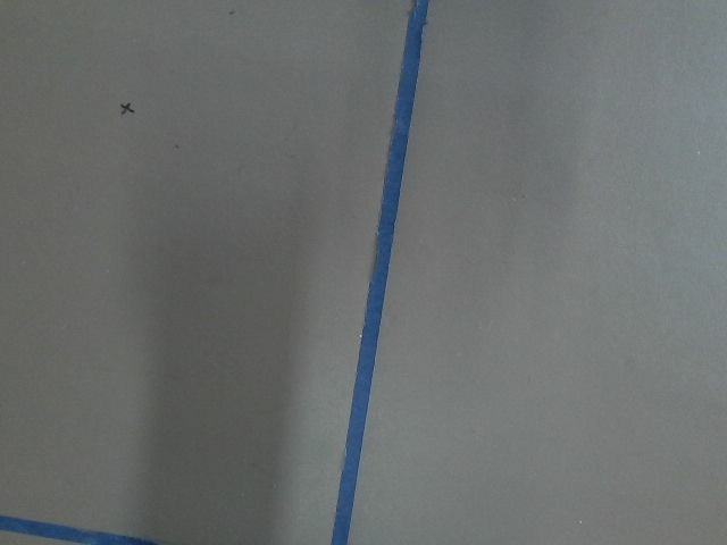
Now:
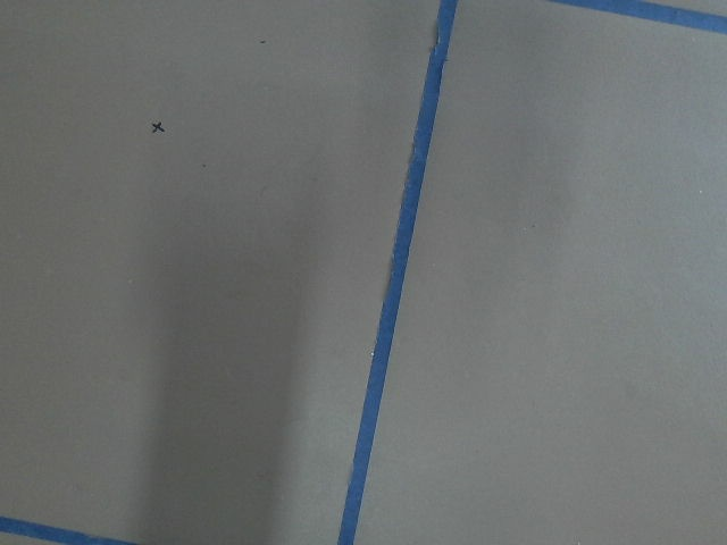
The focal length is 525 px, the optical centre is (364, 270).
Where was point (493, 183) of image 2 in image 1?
[480, 152]
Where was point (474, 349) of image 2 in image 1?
[466, 326]
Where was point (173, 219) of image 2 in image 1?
[148, 204]
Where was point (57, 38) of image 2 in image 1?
[17, 19]
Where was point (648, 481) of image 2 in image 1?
[650, 456]
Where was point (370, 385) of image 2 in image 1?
[360, 368]
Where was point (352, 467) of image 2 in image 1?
[345, 452]
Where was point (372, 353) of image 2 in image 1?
[360, 335]
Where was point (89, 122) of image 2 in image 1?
[55, 106]
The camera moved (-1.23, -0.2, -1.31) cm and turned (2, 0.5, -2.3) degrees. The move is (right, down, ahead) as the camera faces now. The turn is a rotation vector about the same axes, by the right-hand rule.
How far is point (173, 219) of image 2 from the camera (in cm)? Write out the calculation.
Match in image 1: (148, 204)
Lens distortion: small
Corrected for the turn = (148, 204) rotated by (-2, -0.5, 2.3) degrees = (146, 214)
Parallax in x = 146 − 173 = -27 px
Pixels from centre = 146 − 364 = -218 px
Depth = (focal length × move right − pixels from centre × move ahead) / parallax = (525 × (-1.23) − (-218) × (-1.31)) / (-27) = (-645.75 − 285.58) / (-27) = -931.33 / (-27) = 34.5 cm
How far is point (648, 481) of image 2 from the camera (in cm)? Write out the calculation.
Match in image 1: (650, 456)
Lens distortion: small
Corrected for the turn = (650, 456) rotated by (-2, -0.5, 2.3) degrees = (640, 487)
Parallax in x = 640 − 648 = -8 px, too small to triangulate
Depth ≈ 33.8 cm
